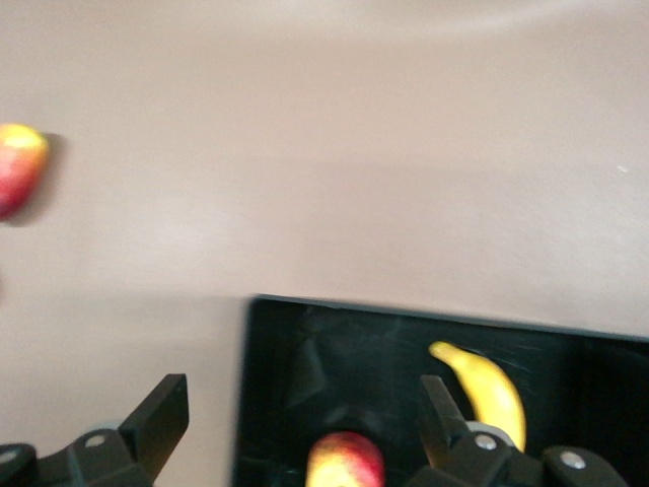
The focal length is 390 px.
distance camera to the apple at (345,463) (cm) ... 33.4
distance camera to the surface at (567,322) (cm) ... 37.3
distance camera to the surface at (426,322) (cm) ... 38.8
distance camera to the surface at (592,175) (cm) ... 37.6
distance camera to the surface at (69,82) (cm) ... 46.0
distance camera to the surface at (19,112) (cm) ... 46.8
